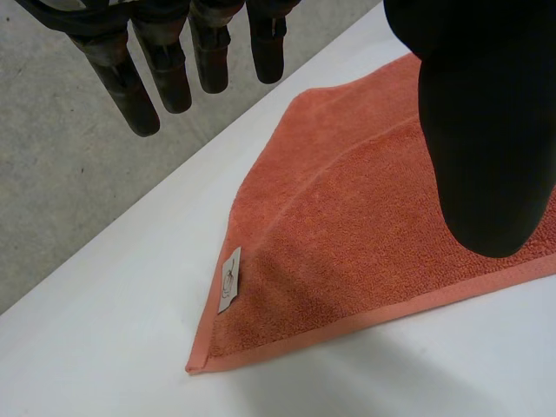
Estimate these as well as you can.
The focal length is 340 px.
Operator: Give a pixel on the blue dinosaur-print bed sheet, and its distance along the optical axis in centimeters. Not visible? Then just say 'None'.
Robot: None
Operator: Point to the towel. Not visible? Then just say 'None'.
Robot: (365, 235)
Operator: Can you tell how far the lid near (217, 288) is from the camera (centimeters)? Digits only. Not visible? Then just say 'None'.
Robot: None
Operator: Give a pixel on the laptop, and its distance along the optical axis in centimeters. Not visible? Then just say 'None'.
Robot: None
